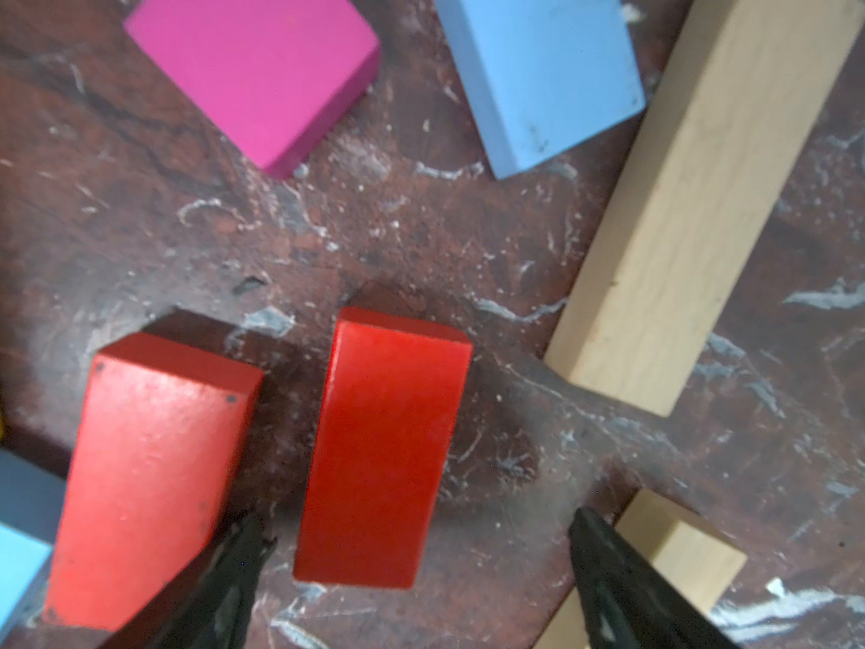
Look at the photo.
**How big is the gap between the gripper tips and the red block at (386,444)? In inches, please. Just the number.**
1.2

